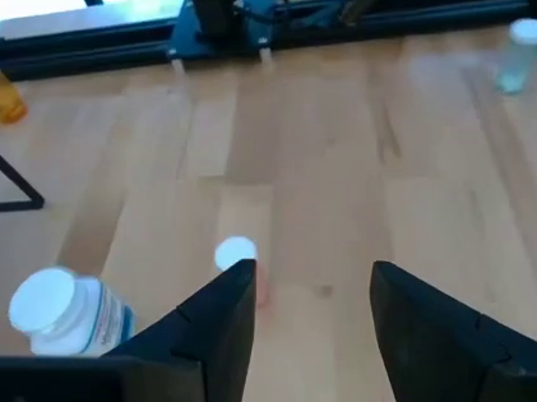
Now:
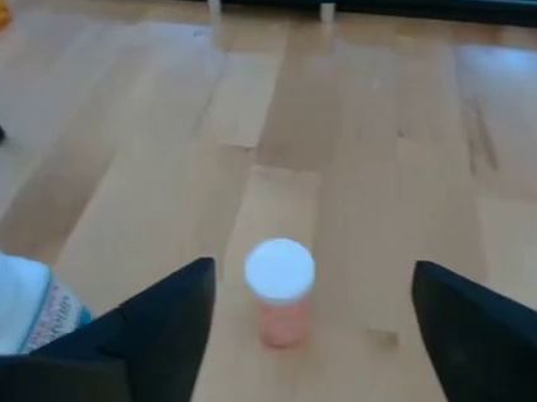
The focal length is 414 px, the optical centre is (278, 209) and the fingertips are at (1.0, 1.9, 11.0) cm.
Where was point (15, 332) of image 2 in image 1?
[87, 323]
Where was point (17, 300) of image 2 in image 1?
[86, 305]
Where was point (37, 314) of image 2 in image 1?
[98, 311]
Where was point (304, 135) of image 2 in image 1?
[257, 158]
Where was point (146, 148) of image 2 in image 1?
[145, 191]
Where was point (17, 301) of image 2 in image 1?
[86, 306]
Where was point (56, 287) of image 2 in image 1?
[106, 292]
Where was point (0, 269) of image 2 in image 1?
[75, 288]
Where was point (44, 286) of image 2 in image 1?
[100, 294]
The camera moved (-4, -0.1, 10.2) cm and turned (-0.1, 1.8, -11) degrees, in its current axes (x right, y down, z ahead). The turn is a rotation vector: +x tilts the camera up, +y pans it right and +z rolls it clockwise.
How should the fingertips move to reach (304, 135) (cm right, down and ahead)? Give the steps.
In image 1: (257, 158)
Lens distortion: small
With the camera's turn undone = (257, 158) rotated by (0.1, -1.8, 11) degrees = (254, 153)
Shift in x = 254 - 304 = -50 px
Pixels from centre = 254 - 278 = -24 px
Depth = (focal length · move right - pixels from centre · move ahead) / shift = (414 · (-4) - (-24) · 10.2) / (-50) = (-1656 - (-244.8)) / (-50) = -1411.2 / (-50) = 28.2 cm
Right of the camera = (x - centre x) · depth / focal length = (304 - 278) · 28.2 / 414 = 1.8 cm
Down from the camera = (y - centre y) · depth / focal length = (135 - 209) · 28.2 / 414 = -5.0 cm
From the fingertips = (right, down, depth) - fingertips = (1.8, -5.0, 28.2) - (1.0, 1.9, 11.0) = (0.8, -6.9, 17.2) cm
Is that point where the fingertips would close? no
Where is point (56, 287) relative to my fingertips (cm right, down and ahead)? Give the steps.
In image 1: (106, 292)
Lens distortion: small
With the camera's turn undone = (106, 292) rotated by (0.1, -1.8, 11) degrees = (78, 256)
Shift in y = 256 - 287 = -31 px
Pixels from centre = 256 - 209 = 47 px
Depth = (focal length · move down - pixels from centre · move ahead) / shift = (414 · (-0.1) - 47 · 10.2) / (-31) = (-41.4 - 479.4) / (-31) = -520.8 / (-31) = 16.8 cm
Right of the camera = (x - centre x) · depth / focal length = (56 - 278) · 16.8 / 414 = -9.0 cm
Down from the camera = (y - centre y) · depth / focal length = (287 - 209) · 16.8 / 414 = 3.2 cm
From the fingertips = (right, down, depth) - fingertips = (-9.0, 3.2, 16.8) - (1.0, 1.9, 11.0) = (-10.0, 1.3, 5.8) cm
Is that point where the fingertips would close? no
